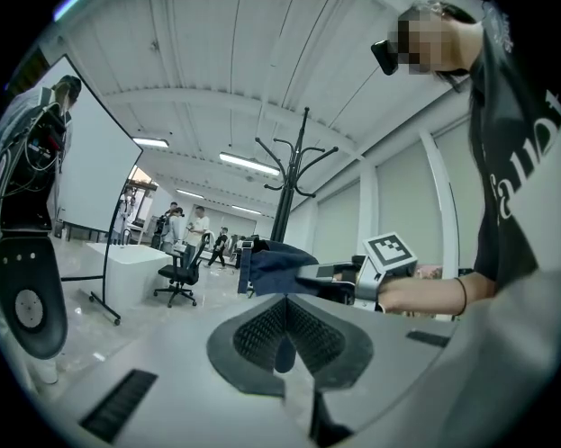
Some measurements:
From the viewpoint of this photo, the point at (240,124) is 1.96 metres away.
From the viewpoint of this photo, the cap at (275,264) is 0.25 metres away.
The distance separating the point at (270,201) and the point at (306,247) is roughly 2.44 metres.
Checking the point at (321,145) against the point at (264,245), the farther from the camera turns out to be the point at (321,145).
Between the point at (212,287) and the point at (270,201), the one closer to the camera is the point at (212,287).
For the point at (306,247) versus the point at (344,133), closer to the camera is the point at (344,133).
